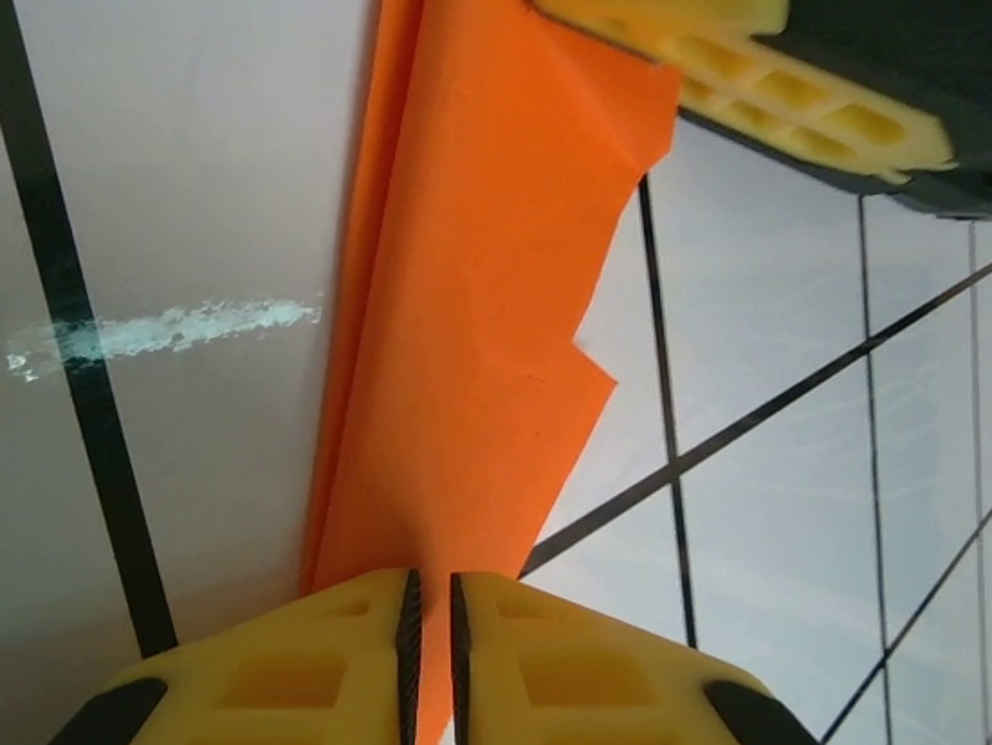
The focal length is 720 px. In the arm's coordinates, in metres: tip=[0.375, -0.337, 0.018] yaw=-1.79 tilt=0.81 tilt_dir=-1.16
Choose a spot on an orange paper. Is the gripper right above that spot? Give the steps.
Orange paper: at (511, 136)
Going straight down, the gripper lands at: (409, 591)
Error right in the image ≈ 0.015 m
Error up in the image ≈ 0.064 m
Image right, in the arm's axes = (cos(yaw), sin(yaw)) = (cos(-1.79), sin(-1.79)) = (-0.217, -0.976)
Image up, in the arm's axes = (-sin(yaw), cos(yaw)) = (0.976, -0.217)
Move = error right × image right + error up × image up = 0.015 × (-0.217, -0.976) + 0.064 × (0.976, -0.217) = (0.059, -0.029) m
Target = tip + move = (0.375, -0.337) + (0.059, -0.029) = (0.434, -0.366) m
Length of the move = √(0.059² + (-0.029)²) = 0.066 m
Lined up (within 0.02 m)? 0.066 ≥ 0.02, so no
